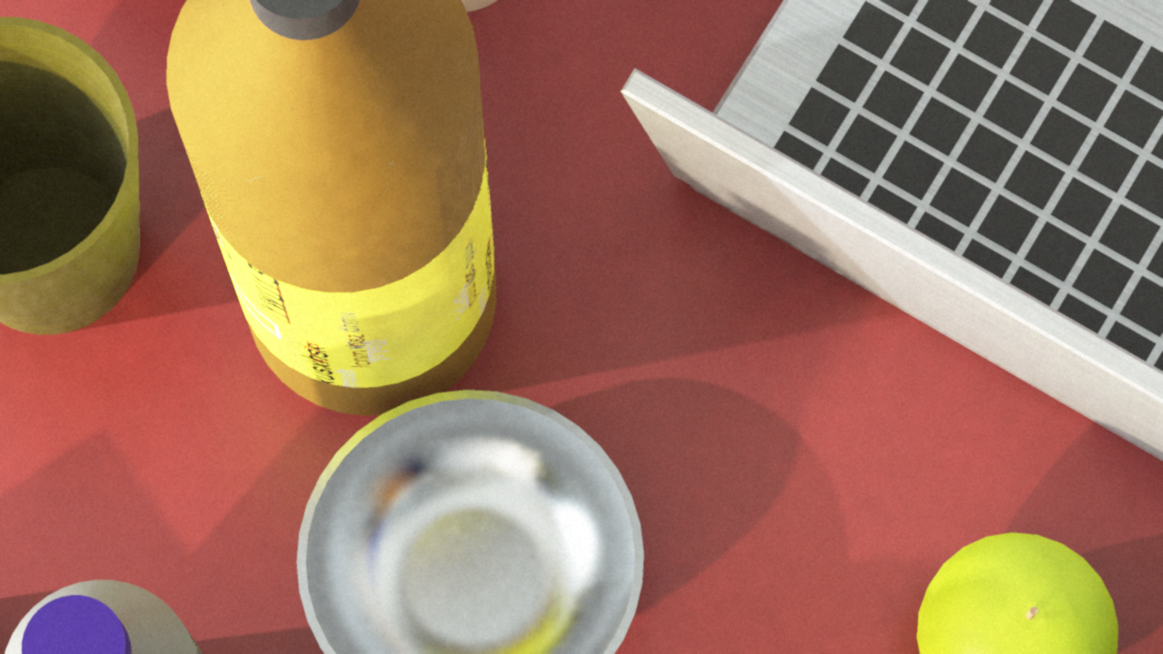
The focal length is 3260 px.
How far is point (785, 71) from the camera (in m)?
1.154
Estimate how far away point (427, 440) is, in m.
1.113
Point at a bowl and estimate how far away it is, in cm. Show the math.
Location: (470, 535)
Endpoints: (303, 521), (639, 521)
Apparent span = 639 - 303 = 336 px
Physical span ~ 11.2 cm
Depth = focal length * physical span / apparent span = 3260 * 11.2 / 336 = 108.7 cm
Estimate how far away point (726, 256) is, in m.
1.149
